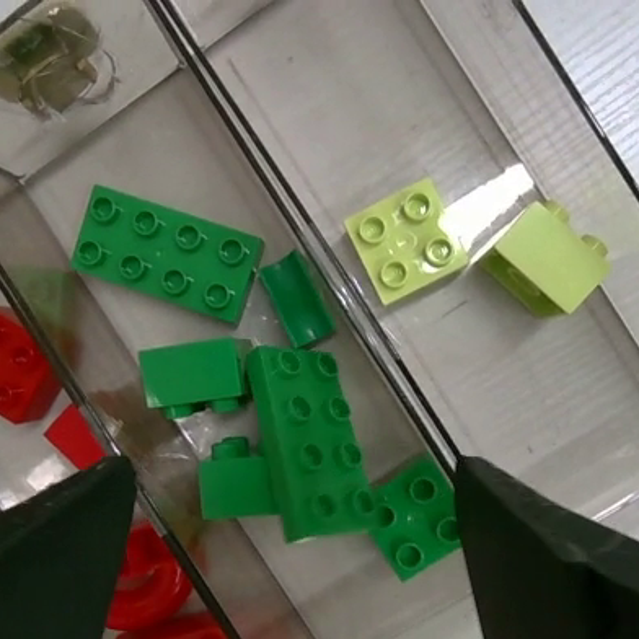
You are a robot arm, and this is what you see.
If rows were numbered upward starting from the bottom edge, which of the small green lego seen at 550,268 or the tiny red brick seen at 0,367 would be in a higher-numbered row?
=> the small green lego
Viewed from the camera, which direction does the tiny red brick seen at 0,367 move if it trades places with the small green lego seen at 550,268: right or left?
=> right
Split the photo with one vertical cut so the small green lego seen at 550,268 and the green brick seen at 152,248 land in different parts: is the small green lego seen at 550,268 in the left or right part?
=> right
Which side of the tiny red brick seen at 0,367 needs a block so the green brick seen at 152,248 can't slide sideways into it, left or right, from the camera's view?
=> right
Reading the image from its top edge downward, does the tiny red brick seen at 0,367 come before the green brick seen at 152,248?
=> no
